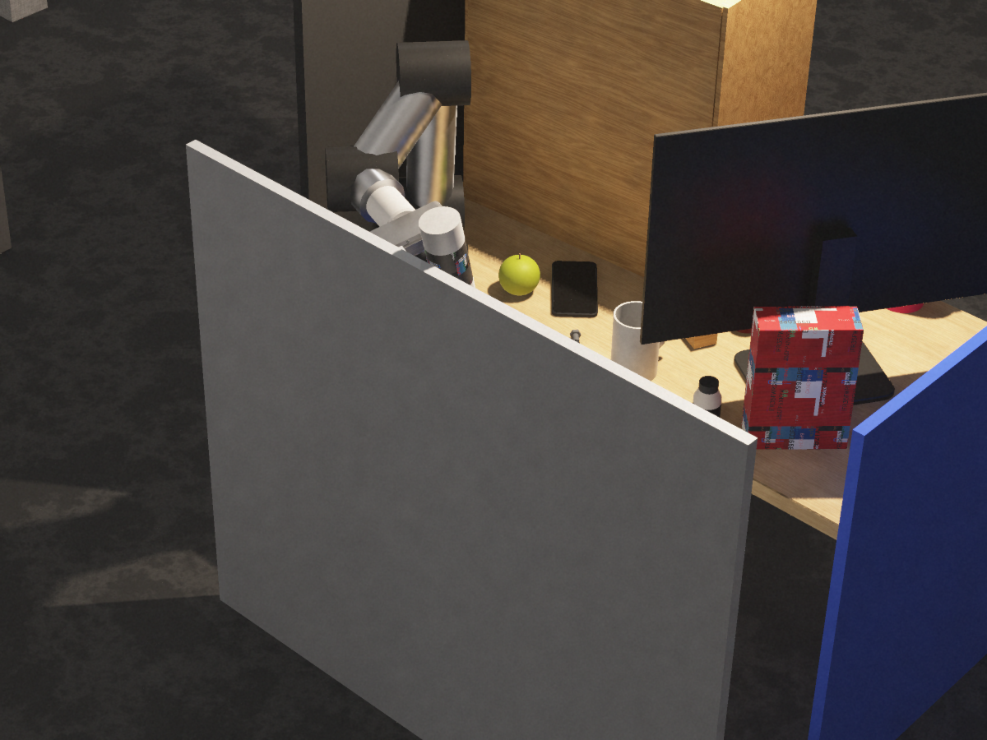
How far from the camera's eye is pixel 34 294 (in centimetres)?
469.2

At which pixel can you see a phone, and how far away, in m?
[574,289], 3.661 m

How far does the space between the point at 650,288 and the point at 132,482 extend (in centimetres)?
133.2

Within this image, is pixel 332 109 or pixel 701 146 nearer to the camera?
pixel 701 146

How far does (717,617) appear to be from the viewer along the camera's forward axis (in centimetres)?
299.9

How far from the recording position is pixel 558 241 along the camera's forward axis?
149.25 inches

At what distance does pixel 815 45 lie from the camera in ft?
18.546

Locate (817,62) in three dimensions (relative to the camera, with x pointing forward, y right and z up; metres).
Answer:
(5.582, 0.817, 0.777)

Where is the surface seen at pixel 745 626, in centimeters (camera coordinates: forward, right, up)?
(390.3, 44.5, -45.4)

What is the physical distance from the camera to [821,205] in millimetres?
3285

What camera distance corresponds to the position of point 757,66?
348.1cm

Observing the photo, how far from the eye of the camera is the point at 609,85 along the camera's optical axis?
355.5 cm

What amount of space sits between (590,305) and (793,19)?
0.563 metres

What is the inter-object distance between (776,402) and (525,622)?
500 mm

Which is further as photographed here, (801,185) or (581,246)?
(581,246)

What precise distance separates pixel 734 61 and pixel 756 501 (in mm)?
1062

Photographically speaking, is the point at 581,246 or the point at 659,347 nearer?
the point at 659,347

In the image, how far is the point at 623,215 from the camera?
3670 mm
